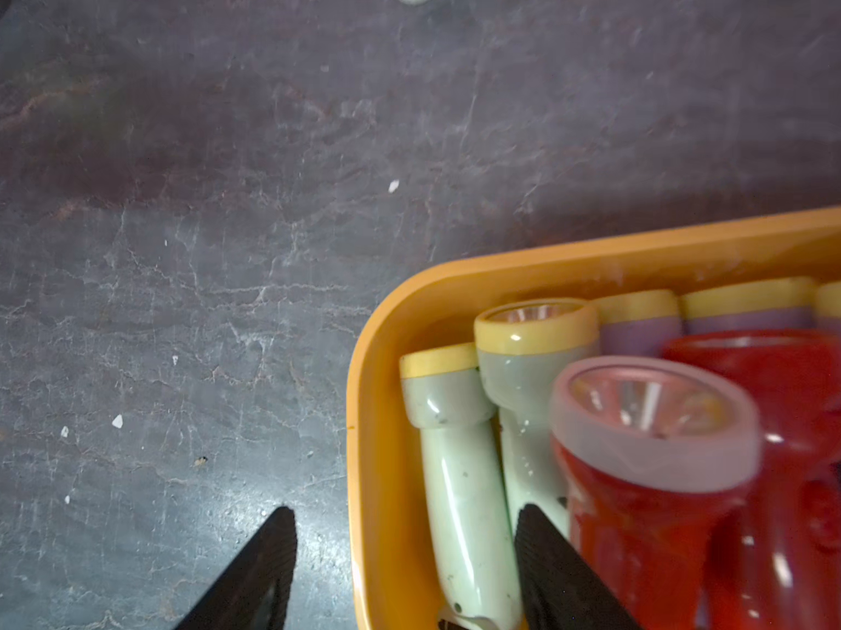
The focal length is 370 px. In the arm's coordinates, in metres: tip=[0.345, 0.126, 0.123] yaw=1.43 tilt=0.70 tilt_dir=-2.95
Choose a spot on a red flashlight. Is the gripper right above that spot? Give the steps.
Red flashlight: pixel (778, 562)
Going straight down, the gripper lands at: (444, 478)
Offset right in the picture: about 0.101 m
Offset up in the picture: about -0.011 m
Picture right, in the arm's axes = (cos(yaw), sin(yaw)) = (cos(1.43), sin(1.43)) = (0.140, 0.990)
Picture up, in the arm's axes = (-sin(yaw), cos(yaw)) = (-0.990, 0.140)
Move = offset right * picture right + offset up * picture up = 0.101 * (0.140, 0.990) + (-0.011) * (-0.990, 0.140) = (0.025, 0.098) m
Goal = tip + move = (0.345, 0.126) + (0.025, 0.098) = (0.370, 0.224) m
Distance to move = sqrt(0.025^2 + 0.098^2) = 0.101 m
Lined up (within 0.02 m)? 0.101 >= 0.02, so no
